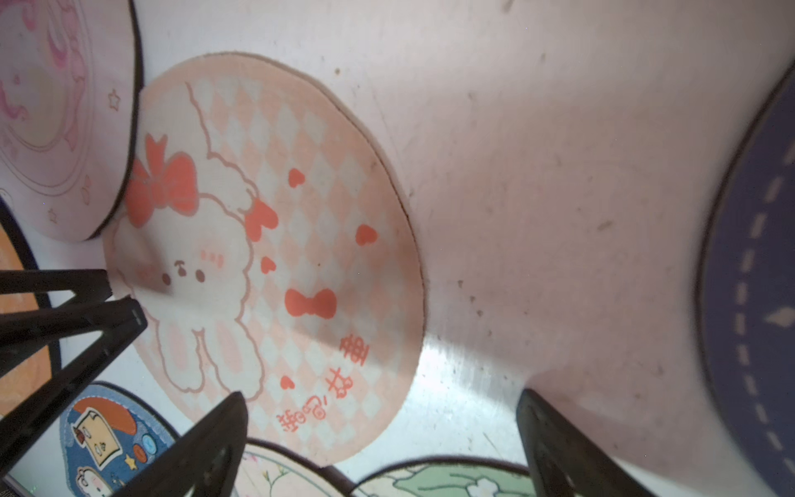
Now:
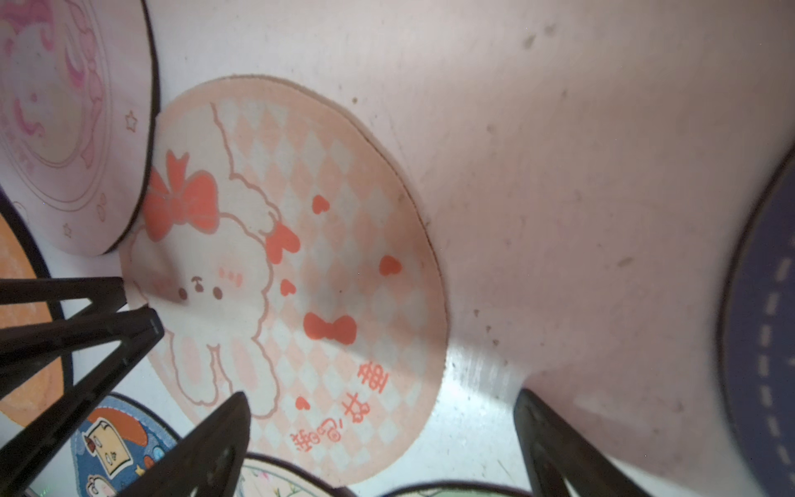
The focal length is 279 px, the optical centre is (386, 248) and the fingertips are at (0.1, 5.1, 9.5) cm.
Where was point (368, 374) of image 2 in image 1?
[350, 347]
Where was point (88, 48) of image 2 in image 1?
[70, 26]
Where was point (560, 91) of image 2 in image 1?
[539, 55]
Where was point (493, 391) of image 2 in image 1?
[478, 362]
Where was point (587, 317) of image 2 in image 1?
[569, 283]
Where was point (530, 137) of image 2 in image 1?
[510, 103]
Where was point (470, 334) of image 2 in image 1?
[454, 304]
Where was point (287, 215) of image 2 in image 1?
[264, 191]
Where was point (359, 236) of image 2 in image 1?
[334, 207]
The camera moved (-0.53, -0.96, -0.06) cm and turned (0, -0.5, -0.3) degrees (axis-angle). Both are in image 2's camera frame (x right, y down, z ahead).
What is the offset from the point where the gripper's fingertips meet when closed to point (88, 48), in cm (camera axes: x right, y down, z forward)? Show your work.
In image 1: (70, 26)
Lens distortion: small
Without the rotation = (70, 26) rotated by (0, 0.5, 0.3) degrees = (77, 27)
Parallax in y = 27 − 48 = -21 px
Pixels from centre = 27 − 248 = -221 px
Depth = (focal length × move down − pixels from centre × move ahead) ÷ parallax = (279 × (-0.96) − (-221) × (-0.06)) ÷ (-21) = (-267.84 − 13.26) ÷ (-21) = -281.1 ÷ (-21) = 13.4 cm
Right of the camera ≈ -14.4 cm
Down from the camera ≈ -9.0 cm
Offset = (right, down, depth) − fingertips = (-14.4, -9.0, 13.4) − (0.1, 5.1, 9.5) = (-14.5, -14.1, 3.9) cm
Between the fingers? no
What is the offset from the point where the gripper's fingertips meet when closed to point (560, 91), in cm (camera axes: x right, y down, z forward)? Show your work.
In image 1: (539, 55)
Lens distortion: small
Without the rotation = (539, 55) rotated by (0, 0.5, 0.3) degrees = (543, 55)
Parallax in y = 55 − 91 = -36 px
Pixels from centre = 55 − 248 = -193 px
Depth = (focal length × move down − pixels from centre × move ahead) ÷ parallax = (279 × (-0.96) − (-193) × (-0.06)) ÷ (-36) = (-267.84 − 11.58) ÷ (-36) = -279.42 ÷ (-36) = 7.8 cm
Right of the camera ≈ 4.9 cm
Down from the camera ≈ -4.1 cm
Offset = (right, down, depth) − fingertips = (4.9, -4.1, 7.8) − (0.1, 5.1, 9.5) = (4.8, -9.2, -1.7) cm
Between the fingers? no
